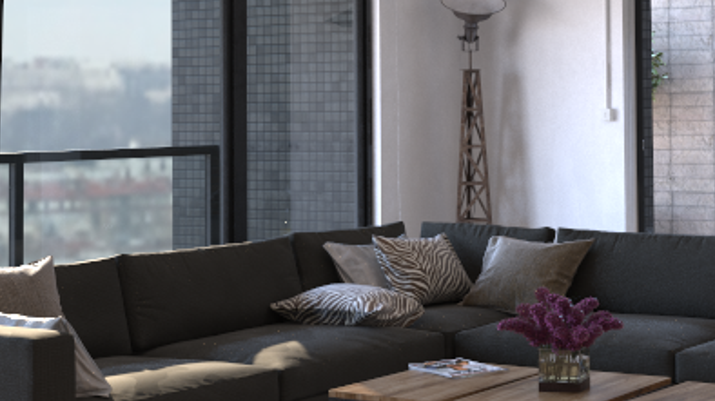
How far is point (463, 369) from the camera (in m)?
5.26
